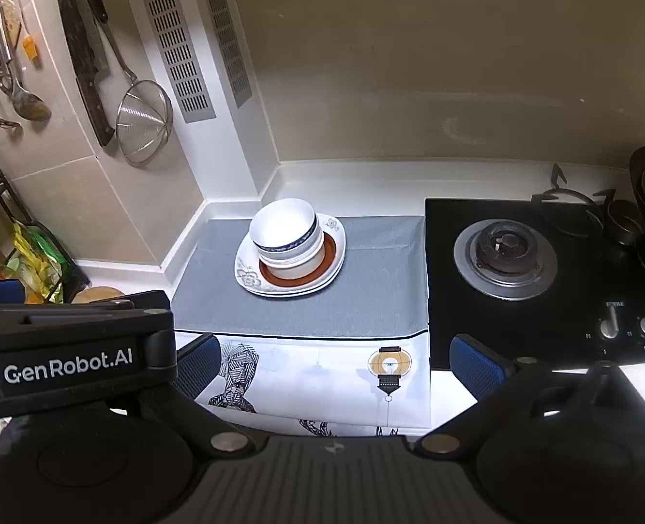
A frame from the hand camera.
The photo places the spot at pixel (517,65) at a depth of 558 millimeters.
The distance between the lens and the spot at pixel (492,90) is 614 millimeters.
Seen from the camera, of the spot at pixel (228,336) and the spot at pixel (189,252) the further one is the spot at pixel (189,252).
